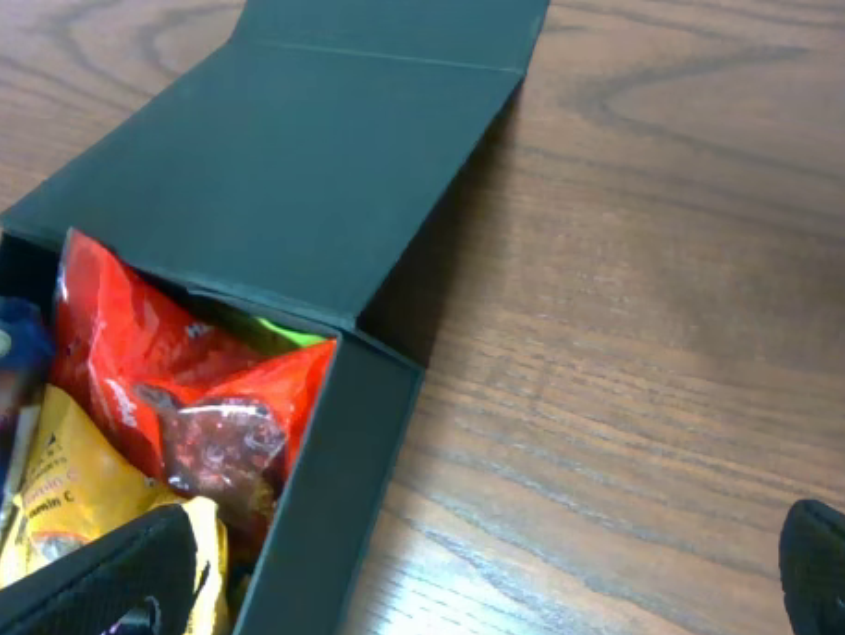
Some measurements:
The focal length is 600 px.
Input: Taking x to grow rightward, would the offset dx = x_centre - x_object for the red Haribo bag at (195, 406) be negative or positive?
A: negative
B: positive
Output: B
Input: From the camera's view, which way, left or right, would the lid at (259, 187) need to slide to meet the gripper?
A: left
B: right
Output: B
